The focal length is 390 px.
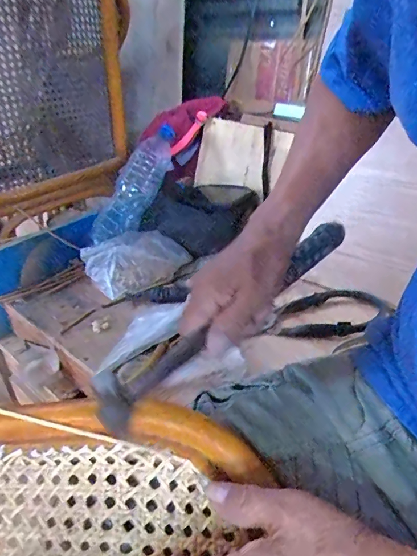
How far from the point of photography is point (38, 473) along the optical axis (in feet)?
0.94

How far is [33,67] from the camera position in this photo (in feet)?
2.62

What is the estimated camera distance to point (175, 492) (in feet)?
0.88

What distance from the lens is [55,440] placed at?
0.29 meters

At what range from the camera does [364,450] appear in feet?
0.86

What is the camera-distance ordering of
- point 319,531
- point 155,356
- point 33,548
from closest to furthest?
point 319,531, point 33,548, point 155,356

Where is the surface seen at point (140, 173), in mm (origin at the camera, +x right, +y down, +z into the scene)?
(-132, -202, 761)

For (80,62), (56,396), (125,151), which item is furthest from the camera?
(125,151)

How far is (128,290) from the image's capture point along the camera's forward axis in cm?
65.8

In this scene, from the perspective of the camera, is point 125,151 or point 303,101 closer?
point 303,101

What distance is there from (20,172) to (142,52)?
1.342 feet

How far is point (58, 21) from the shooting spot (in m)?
0.76

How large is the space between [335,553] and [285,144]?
68.2cm

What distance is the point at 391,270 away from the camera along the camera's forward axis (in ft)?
1.93

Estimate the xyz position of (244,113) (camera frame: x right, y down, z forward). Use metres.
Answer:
(0.075, -0.348, 0.834)

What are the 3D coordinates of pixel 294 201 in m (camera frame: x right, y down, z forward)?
(0.072, -0.063, 0.328)

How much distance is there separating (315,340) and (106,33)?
2.661 ft

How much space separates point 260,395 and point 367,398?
0.08 m

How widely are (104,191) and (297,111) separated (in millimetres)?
503

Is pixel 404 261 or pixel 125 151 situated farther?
pixel 125 151

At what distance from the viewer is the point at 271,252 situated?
0.32 meters

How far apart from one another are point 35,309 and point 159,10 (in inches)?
29.13

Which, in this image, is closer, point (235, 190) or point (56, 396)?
point (56, 396)
